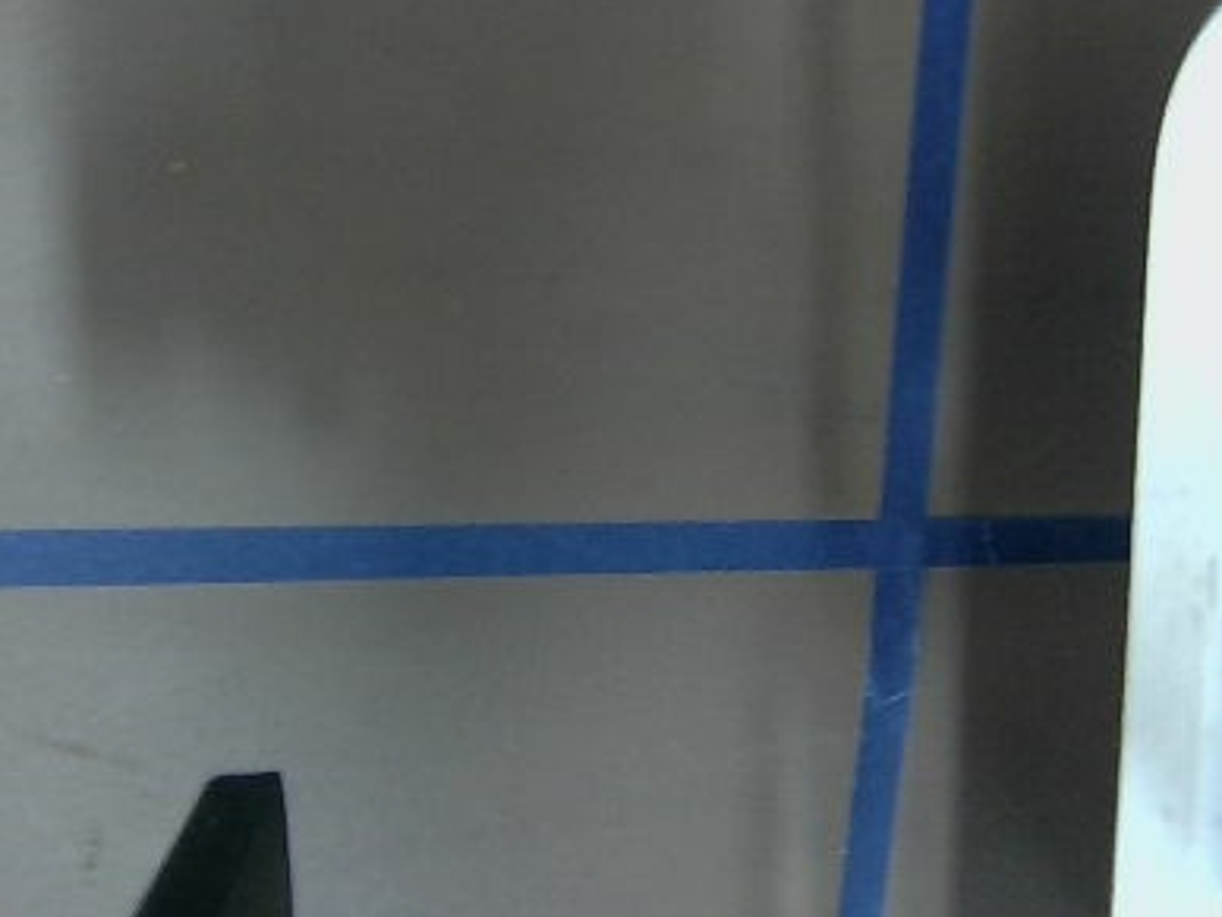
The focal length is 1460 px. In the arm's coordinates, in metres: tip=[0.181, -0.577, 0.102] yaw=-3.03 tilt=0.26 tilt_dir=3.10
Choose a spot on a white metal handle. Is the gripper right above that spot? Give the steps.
White metal handle: at (1217, 458)
Spot straight below the gripper: (534, 508)
Error right in the picture ≈ 0.037 m
Error up in the picture ≈ 0.044 m
Picture right, in the arm's axes = (cos(yaw), sin(yaw)) = (cos(-3.03), sin(-3.03)) = (-0.994, -0.111)
Picture up, in the arm's axes = (-sin(yaw), cos(yaw)) = (0.111, -0.994)
Move = error right × picture right + error up × picture up = 0.037 × (-0.994, -0.111) + 0.044 × (0.111, -0.994) = (-0.032, -0.048) m
Goal = tip + move = (0.181, -0.577) + (-0.032, -0.048) = (0.149, -0.625) m
Length of the move = √((-0.032)² + (-0.048)²) = 0.058 m
Lined up (within 0.02 m)? 0.058 ≥ 0.02, so no
